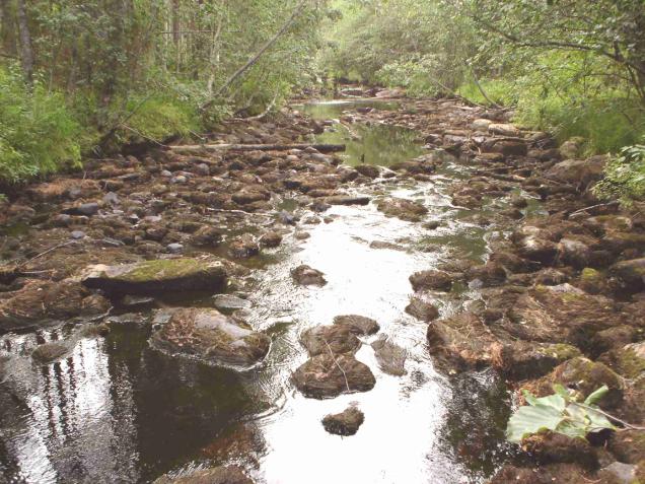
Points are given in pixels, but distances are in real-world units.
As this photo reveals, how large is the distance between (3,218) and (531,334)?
8.30 metres

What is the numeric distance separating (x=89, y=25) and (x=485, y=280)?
9829mm

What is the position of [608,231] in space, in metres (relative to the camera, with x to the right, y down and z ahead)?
(4.56, -0.16, 7.14)

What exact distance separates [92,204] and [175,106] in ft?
22.6

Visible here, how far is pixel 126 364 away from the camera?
4.43 meters

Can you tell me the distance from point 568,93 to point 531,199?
12.3 ft

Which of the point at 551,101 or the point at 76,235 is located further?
the point at 551,101

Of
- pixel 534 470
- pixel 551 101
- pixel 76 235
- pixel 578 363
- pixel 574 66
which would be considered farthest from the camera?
pixel 551 101

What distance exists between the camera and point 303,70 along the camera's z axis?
20016 mm

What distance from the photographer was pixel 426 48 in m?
33.0

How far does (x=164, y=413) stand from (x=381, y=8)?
1563 inches

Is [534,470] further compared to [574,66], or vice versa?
[574,66]

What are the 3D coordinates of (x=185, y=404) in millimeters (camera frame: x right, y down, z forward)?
(-1200, 1417, 3924)

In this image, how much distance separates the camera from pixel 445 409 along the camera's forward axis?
3930mm

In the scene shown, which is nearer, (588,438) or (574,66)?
(588,438)

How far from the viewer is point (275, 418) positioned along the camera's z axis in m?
3.82

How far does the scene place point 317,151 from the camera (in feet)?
49.6

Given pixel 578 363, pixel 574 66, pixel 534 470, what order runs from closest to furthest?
pixel 534 470, pixel 578 363, pixel 574 66

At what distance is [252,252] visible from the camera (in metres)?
7.21

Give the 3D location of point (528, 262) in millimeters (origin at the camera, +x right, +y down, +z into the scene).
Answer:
(3095, 304, 6738)

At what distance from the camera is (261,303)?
18.8 feet

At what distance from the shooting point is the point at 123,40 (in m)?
10.7

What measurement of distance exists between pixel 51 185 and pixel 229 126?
9.23 m
